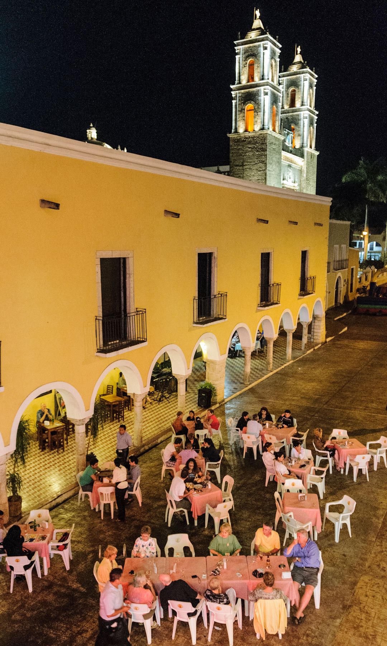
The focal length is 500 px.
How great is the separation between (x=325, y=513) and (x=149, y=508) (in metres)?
3.32

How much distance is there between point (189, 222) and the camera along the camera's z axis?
13484 mm

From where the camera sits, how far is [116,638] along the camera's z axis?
236 inches

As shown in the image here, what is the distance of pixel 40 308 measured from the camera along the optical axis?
9.22 meters

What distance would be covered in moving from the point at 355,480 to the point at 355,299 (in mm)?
29055

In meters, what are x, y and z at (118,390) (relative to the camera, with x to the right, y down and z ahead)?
(-2.28, 2.06, 15.22)

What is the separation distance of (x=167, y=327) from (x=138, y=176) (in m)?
3.87

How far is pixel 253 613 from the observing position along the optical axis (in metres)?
6.73

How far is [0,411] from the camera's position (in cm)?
856

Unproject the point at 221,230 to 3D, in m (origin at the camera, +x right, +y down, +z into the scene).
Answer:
(0.84, -2.79, 15.02)

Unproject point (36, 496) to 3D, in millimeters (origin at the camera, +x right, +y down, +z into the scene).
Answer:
(-3161, 3478, 10031)

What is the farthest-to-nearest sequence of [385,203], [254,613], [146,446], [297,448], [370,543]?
[385,203]
[146,446]
[297,448]
[370,543]
[254,613]

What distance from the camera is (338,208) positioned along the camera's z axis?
159 ft

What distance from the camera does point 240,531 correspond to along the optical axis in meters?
8.85

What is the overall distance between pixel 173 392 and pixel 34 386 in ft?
25.8

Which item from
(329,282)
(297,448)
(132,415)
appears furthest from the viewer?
(329,282)

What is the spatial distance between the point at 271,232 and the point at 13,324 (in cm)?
1177

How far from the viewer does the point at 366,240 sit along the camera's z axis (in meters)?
48.6

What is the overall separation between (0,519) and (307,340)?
19.5m

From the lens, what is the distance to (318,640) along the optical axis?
6469mm

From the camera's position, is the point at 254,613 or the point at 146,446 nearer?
the point at 254,613

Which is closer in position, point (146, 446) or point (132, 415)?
point (146, 446)

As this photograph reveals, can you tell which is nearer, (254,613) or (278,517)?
(254,613)
